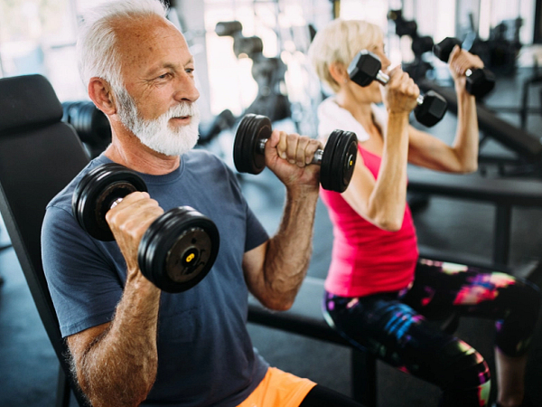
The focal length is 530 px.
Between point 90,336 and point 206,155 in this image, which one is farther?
point 206,155

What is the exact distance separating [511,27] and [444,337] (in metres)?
6.70

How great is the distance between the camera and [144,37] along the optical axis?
1054mm

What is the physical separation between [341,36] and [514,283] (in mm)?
873

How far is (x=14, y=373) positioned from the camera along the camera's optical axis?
2.15m

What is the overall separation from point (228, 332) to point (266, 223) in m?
2.75

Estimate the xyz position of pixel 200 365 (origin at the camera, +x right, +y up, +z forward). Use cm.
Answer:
(-14, -33, 106)

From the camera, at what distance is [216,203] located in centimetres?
119

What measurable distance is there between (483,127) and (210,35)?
4383mm

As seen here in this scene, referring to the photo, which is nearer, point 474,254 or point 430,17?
point 474,254

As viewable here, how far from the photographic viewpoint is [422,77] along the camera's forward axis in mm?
3436

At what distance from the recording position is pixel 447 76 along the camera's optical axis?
8950mm

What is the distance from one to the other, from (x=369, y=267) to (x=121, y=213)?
0.90 metres

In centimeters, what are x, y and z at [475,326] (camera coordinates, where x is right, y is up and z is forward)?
(88, -53, 230)

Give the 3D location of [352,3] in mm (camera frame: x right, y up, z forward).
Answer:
(1344, 3299, 8751)

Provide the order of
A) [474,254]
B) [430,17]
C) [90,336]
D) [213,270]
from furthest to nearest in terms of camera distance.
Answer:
[430,17] → [474,254] → [213,270] → [90,336]

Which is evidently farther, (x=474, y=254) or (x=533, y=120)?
(x=533, y=120)

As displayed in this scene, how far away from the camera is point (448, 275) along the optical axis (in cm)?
160

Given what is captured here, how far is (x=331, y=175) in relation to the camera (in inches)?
44.2

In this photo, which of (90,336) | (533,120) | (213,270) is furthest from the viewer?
(533,120)

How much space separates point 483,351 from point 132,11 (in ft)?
5.94

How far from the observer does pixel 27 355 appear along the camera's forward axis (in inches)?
90.1

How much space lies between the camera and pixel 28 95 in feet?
4.21
